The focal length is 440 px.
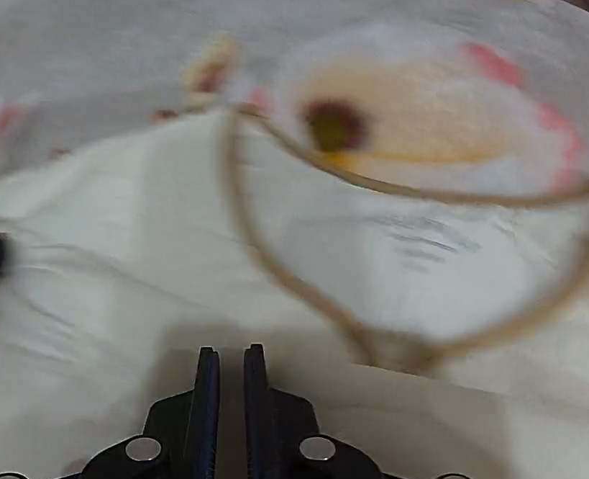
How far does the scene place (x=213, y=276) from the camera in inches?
6.20

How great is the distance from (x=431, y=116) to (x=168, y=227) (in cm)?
13.3

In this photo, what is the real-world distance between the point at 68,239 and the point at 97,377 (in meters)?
0.061

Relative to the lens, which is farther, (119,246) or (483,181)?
(483,181)

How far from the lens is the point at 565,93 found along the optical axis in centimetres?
20.3

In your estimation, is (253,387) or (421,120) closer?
(253,387)

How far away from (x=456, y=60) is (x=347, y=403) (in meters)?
0.185

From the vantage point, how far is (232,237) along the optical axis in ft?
0.541

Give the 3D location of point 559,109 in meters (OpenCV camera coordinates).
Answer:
(0.141, -0.067, 0.198)

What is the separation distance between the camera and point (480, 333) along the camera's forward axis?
14.7 centimetres

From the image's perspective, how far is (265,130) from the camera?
0.216 m

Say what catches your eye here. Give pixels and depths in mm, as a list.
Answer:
- floral blanket [106, 7]: 302 mm
- jacket [559, 344]: 130 mm

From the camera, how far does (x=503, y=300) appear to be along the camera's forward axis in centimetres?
15.5

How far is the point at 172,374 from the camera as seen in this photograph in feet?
0.445

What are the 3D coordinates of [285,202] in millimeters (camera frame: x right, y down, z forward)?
(-4, -16, 195)

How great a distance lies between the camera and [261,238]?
173mm

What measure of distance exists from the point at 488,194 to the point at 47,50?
0.315 metres

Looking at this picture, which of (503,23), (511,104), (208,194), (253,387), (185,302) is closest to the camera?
(253,387)
